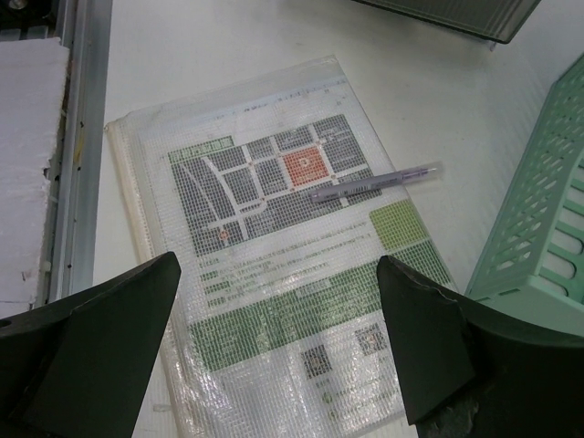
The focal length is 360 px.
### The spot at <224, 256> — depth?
I'd estimate 29.6 cm.

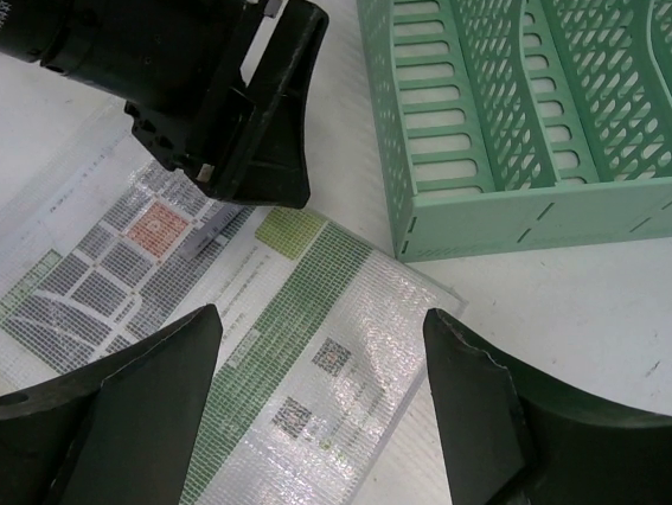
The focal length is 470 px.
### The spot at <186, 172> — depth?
I'd estimate 22.9 cm.

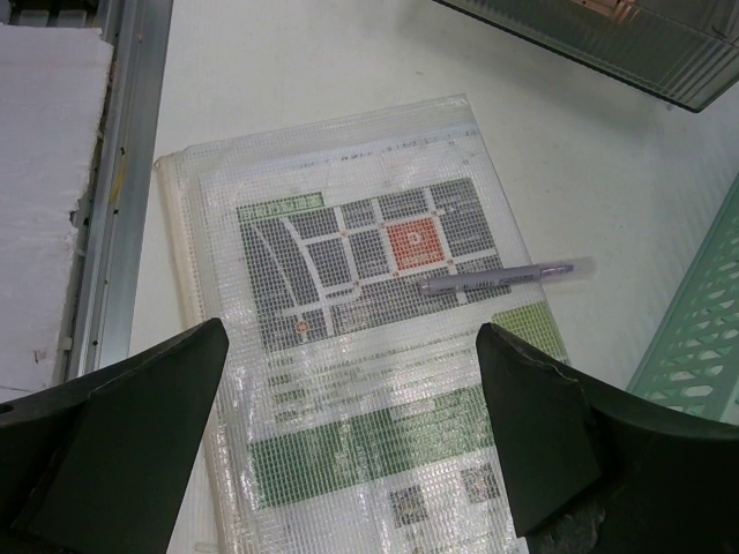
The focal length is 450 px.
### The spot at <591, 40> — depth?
I'd estimate 29.4 cm.

